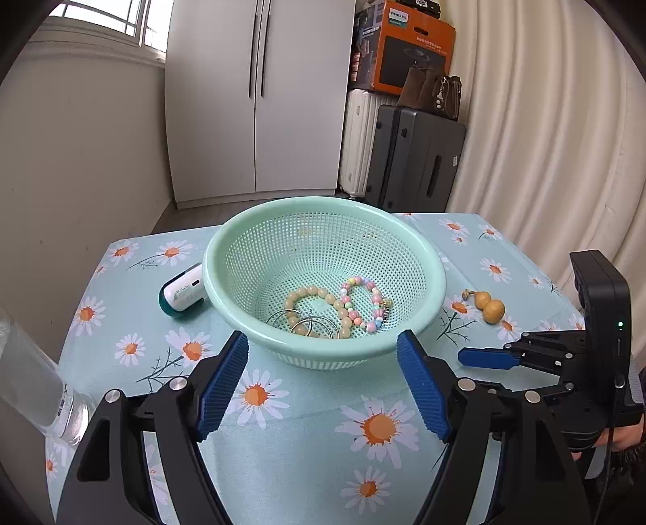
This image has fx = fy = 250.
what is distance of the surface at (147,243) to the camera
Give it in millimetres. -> Looks like 324 millimetres.
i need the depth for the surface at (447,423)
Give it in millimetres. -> It's about 60 millimetres away.
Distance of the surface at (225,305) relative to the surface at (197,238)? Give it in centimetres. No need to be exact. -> Estimated: 24 centimetres.
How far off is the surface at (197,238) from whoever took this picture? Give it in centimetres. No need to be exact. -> It's roughly 34 centimetres from the lens.
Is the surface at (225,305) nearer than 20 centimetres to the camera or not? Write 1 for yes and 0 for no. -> 1
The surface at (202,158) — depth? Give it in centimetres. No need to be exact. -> The camera is 116 centimetres from the surface at (202,158).
